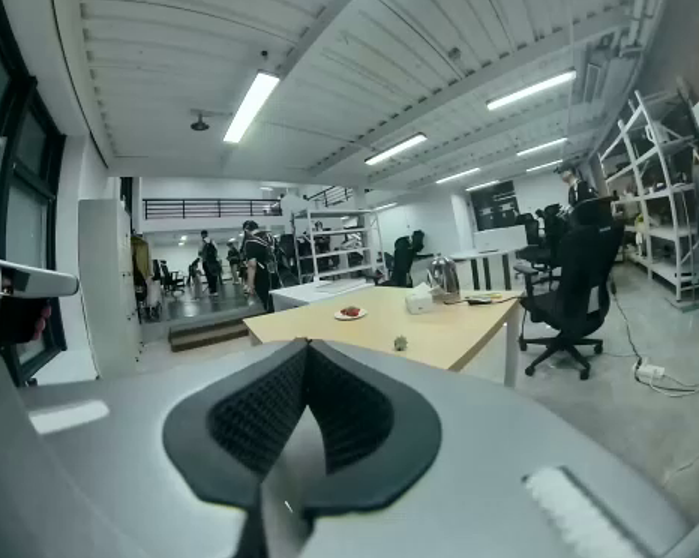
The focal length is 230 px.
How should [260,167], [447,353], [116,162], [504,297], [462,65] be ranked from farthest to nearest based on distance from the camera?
[260,167]
[116,162]
[462,65]
[504,297]
[447,353]

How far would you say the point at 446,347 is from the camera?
64.7 centimetres

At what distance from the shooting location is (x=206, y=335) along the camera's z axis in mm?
2871

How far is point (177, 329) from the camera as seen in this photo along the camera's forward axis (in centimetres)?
292.9

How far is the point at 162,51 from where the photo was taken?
0.839m

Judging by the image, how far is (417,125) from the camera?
314.9 cm

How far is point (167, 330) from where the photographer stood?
111.64 inches

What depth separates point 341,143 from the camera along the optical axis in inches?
133.55

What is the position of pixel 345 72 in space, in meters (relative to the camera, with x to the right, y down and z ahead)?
(0.044, -2.081, 1.735)

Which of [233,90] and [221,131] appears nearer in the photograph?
[233,90]

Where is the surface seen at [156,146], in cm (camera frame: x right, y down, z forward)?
(-270.2, -177.8, 211.4)

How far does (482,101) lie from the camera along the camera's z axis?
256.1 cm

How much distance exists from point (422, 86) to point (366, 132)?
4.044ft

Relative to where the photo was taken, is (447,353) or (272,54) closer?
(447,353)

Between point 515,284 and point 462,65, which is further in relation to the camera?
point 515,284

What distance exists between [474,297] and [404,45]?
2.282 m

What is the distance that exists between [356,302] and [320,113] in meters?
2.515

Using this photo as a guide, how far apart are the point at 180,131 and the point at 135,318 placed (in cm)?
248.8

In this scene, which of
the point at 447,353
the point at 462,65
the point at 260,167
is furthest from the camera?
the point at 260,167

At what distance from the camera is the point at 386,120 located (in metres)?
2.870

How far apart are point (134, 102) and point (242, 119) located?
1273mm

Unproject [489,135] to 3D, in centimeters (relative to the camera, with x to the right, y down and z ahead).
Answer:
(275.1, -249.8, 346.2)

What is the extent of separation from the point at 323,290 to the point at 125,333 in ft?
6.585
